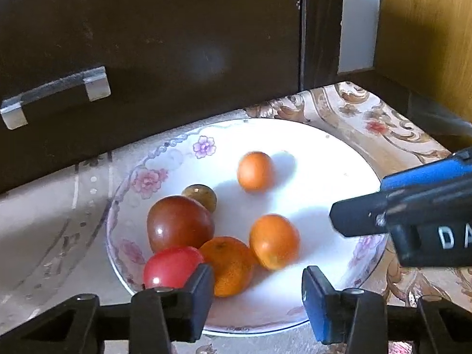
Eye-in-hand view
If the arm must approach the brown round fruit at 178,221 from the side without crossing over the orange fruit at 274,238 in the image, should it come from the left or right? Format: JSON
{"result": "left"}
Trimming the picture from its left side, which would disappear sooner: the red tomato at 170,267 or the orange fruit at 274,238? Format: JSON
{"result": "the red tomato"}
